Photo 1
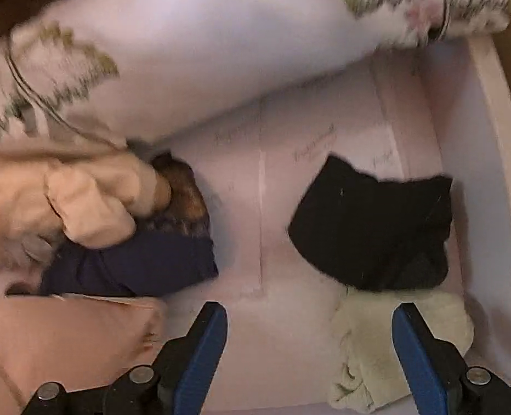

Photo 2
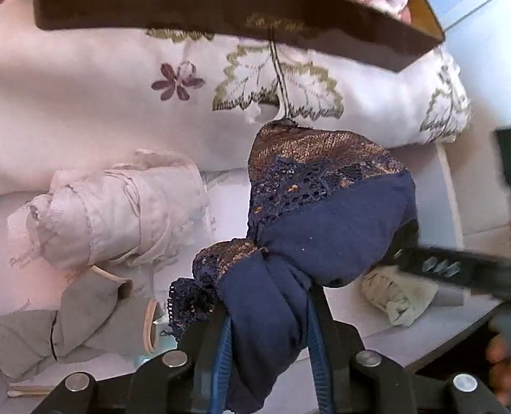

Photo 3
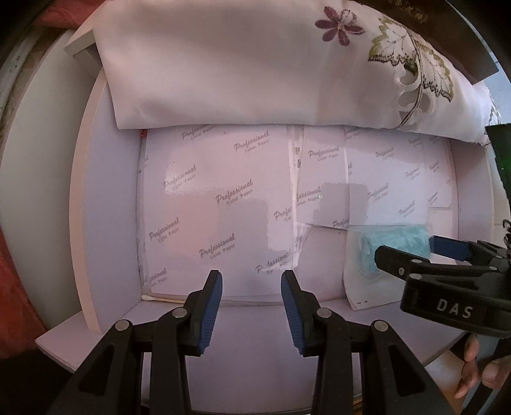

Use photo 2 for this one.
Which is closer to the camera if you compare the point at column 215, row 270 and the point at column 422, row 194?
The point at column 215, row 270.
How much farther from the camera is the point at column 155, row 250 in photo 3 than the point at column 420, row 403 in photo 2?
0.172 m.
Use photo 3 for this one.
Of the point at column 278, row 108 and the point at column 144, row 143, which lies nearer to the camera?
The point at column 278, row 108.
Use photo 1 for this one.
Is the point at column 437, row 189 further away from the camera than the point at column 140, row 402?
Yes.
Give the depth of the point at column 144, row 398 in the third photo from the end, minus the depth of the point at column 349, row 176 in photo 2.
-0.049 m.
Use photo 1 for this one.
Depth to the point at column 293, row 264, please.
0.273 m.
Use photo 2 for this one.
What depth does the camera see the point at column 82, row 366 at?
0.222 m.
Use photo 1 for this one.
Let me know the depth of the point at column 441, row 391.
0.060 m.
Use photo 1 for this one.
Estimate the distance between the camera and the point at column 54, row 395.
0.065 m.
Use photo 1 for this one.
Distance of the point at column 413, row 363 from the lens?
0.077 m.
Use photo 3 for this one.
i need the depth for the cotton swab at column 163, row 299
0.237 m.
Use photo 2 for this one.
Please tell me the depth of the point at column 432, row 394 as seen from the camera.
0.063 m.
